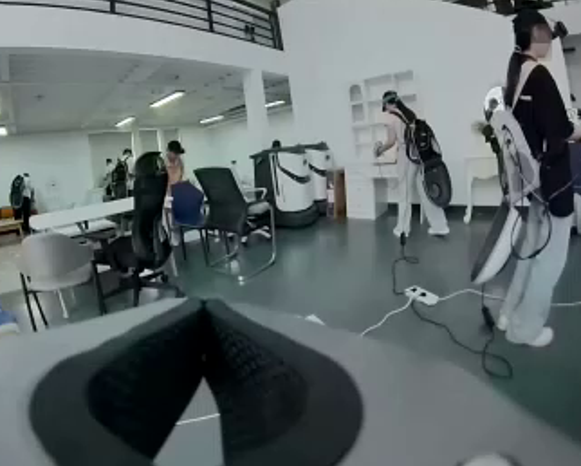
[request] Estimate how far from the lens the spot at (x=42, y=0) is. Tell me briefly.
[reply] Around 1.36 m.
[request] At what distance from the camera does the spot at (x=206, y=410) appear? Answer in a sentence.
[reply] The spot at (x=206, y=410) sits about 1.27 m away.
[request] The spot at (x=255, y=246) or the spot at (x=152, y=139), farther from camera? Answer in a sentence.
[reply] The spot at (x=152, y=139) is deeper.
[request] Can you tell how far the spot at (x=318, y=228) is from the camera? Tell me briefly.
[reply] Close to 3.69 m.
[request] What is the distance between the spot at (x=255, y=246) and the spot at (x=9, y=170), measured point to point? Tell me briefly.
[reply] Roughly 6.34 m.
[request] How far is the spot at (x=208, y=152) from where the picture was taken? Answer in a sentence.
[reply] I'd say 8.09 m.
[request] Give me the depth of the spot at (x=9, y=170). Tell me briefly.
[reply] 4.13 m from the camera.
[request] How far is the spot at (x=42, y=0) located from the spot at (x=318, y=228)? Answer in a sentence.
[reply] They're about 4.33 m apart.
